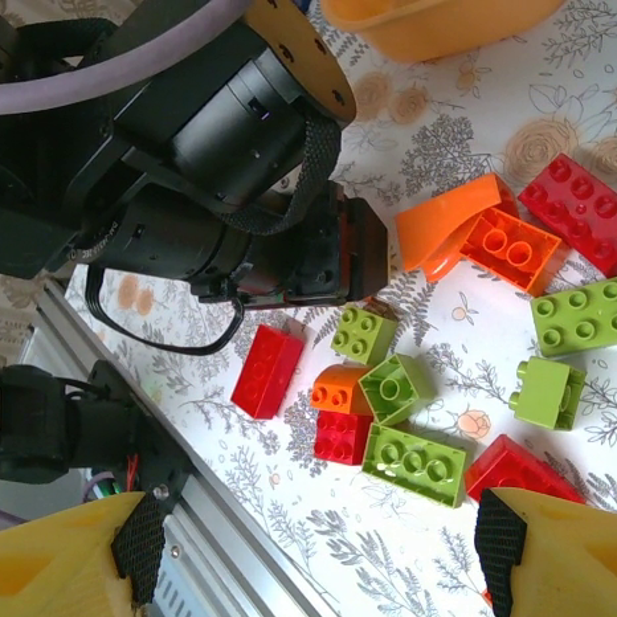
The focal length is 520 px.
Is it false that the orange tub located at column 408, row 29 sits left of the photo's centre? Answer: yes
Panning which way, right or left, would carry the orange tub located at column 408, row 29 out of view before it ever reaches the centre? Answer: left
